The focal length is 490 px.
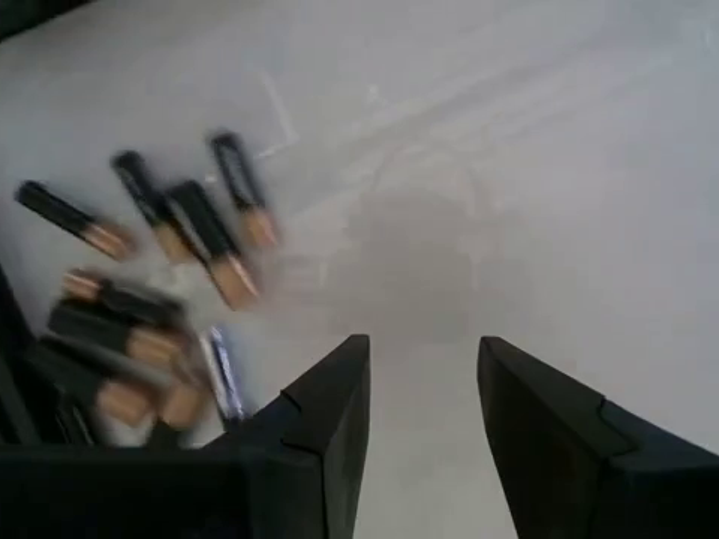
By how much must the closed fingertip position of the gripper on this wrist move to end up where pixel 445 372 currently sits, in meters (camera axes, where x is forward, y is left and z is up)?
(0.075, -0.022, -0.019)

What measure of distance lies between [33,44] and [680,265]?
0.256 metres

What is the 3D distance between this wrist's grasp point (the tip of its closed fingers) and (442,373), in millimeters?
80

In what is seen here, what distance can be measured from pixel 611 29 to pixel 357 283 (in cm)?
12.8

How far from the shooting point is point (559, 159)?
17.5 centimetres

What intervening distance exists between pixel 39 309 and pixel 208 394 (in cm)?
7.5

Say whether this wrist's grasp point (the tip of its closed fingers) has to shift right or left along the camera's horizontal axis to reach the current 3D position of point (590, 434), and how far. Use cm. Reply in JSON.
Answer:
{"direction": "right", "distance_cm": 1.9}

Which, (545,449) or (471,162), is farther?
(471,162)

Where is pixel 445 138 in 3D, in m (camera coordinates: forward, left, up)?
(0.177, -0.031, 0.048)

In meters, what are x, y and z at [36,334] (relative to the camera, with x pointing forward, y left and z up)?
(0.190, 0.126, -0.026)

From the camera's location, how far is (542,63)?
17.2 centimetres

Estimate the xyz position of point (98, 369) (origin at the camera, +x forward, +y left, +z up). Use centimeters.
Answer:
(18.2, 9.8, -3.7)

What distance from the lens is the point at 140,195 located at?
0.589ft

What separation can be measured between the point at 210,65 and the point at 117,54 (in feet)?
0.118

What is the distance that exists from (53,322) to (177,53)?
0.362 ft

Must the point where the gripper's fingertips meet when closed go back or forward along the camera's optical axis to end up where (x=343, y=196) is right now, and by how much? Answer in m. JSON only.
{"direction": "forward", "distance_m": 0.072}

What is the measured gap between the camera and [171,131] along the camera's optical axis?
18.3 cm

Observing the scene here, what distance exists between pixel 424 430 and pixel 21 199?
17.6cm

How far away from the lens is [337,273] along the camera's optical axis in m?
0.184

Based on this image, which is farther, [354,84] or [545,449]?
[354,84]

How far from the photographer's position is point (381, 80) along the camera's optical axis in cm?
17.6

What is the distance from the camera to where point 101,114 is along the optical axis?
0.185m

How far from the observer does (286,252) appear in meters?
0.184

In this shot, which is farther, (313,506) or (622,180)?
(622,180)

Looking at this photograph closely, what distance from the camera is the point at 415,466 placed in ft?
0.618
